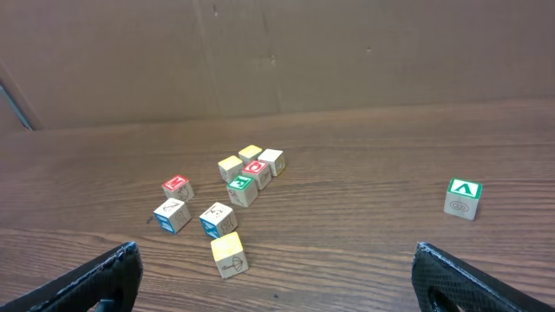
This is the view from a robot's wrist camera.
1. Exceeds 100 millimeters in width: the white block at (172, 215)?
Options: Yes | No
No
2. Grasp planning: width of the cube at (228, 252)?
Options: 14 millimeters | 59 millimeters | 119 millimeters | 29 millimeters
29 millimeters
3. Which object lies further away from the lens, the cube at (228, 252) or the white block at (172, 215)?
Options: the cube | the white block
the white block
